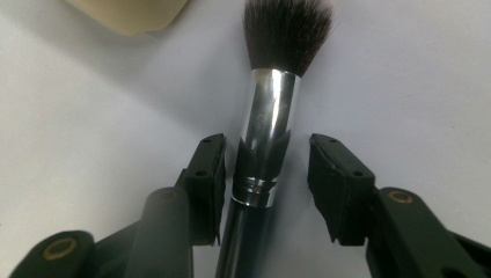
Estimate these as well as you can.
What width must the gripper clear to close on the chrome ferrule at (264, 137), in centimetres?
~1.8 centimetres
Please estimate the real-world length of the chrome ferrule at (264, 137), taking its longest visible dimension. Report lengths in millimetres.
~51 millimetres
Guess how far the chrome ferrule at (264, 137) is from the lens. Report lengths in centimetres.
~9.4 centimetres
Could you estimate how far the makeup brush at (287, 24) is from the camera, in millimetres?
~86 millimetres
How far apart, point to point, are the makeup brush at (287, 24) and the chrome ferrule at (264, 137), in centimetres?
~4.0 centimetres
